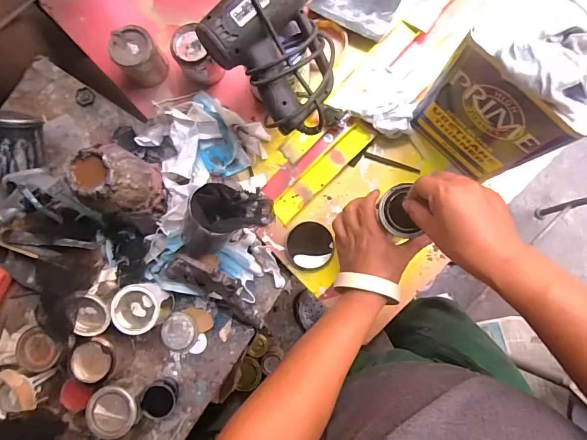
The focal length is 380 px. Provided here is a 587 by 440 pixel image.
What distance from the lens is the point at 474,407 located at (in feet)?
1.069

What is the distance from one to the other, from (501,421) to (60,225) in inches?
25.59

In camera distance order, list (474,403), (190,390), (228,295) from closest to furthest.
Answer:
(474,403) → (228,295) → (190,390)

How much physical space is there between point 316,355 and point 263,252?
0.879 ft

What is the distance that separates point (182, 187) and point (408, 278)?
0.397 m

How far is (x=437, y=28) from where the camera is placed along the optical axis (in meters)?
0.658

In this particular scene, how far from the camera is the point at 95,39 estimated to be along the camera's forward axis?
66.9 centimetres

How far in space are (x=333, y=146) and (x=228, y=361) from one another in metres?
0.403

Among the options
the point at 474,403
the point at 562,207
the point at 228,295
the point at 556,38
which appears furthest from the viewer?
the point at 562,207

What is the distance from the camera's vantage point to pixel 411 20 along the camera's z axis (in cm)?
64.8

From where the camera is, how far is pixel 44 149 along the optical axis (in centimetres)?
62.7

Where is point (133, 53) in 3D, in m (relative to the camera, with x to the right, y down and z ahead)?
(-0.250, -0.260, 0.596)

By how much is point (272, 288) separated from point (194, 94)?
0.359 meters

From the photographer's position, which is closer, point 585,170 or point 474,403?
point 474,403

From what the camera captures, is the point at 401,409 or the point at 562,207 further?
the point at 562,207

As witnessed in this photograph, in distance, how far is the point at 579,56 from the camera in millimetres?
365

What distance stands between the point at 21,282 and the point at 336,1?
72.3cm

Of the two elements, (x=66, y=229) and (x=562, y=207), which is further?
(x=562, y=207)

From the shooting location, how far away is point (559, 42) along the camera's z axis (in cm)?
37.5

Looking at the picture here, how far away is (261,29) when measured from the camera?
18.30 inches

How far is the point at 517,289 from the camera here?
34.9cm

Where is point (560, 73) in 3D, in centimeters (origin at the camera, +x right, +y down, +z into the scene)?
(25.4, -13.9, 36.3)

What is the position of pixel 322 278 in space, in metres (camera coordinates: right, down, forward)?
(0.047, 0.095, 0.622)
